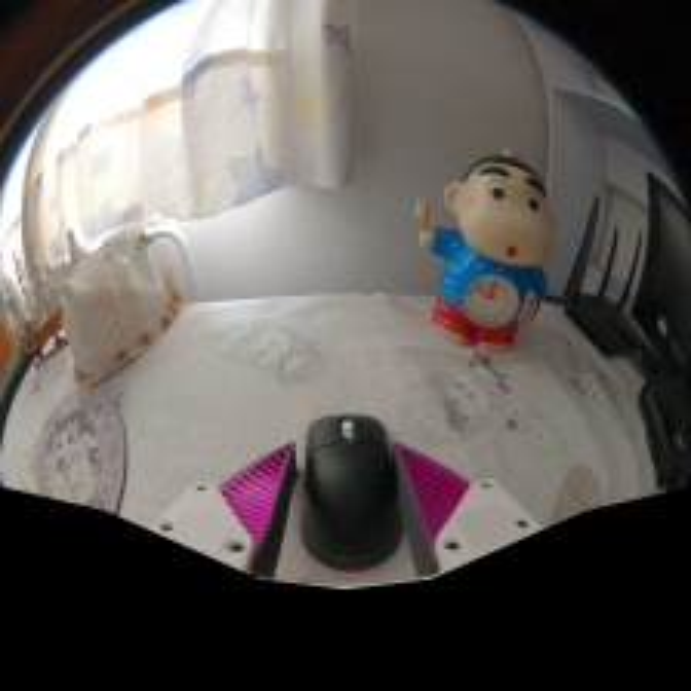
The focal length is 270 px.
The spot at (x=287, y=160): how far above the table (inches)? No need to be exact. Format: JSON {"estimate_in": 7}
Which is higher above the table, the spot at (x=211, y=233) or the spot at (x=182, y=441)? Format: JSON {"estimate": "spot at (x=211, y=233)"}
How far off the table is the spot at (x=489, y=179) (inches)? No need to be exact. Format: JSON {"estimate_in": 7}
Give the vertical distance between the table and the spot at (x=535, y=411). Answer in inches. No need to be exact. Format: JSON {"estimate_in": 0}
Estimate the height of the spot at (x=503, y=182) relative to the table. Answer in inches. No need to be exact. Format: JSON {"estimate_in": 8}
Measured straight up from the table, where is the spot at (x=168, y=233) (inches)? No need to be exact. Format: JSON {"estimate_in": 3}
